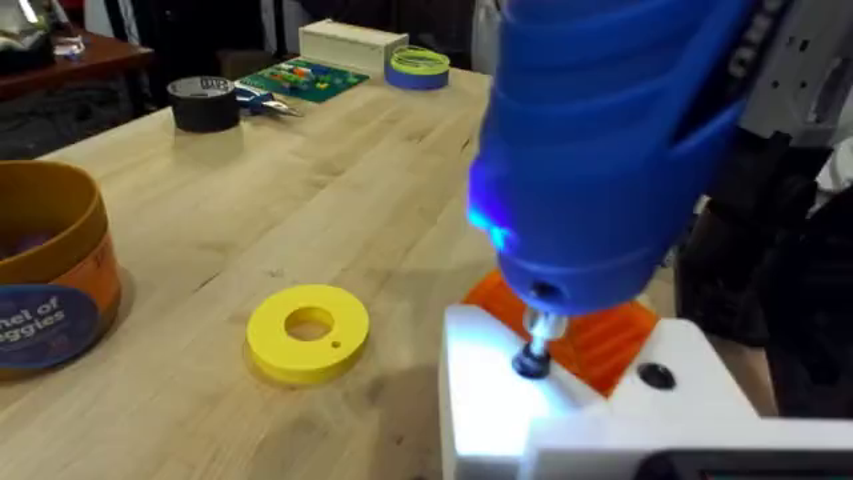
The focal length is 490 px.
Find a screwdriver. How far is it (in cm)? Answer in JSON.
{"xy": [600, 148], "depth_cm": 10.3}
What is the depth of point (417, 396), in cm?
33.8
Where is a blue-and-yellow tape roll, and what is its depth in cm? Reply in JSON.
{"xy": [416, 64], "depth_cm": 88.8}
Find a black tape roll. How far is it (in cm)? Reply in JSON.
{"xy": [204, 102], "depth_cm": 63.8}
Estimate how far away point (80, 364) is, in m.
0.339
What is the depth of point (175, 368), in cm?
34.2
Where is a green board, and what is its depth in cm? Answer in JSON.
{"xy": [300, 80], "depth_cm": 83.3}
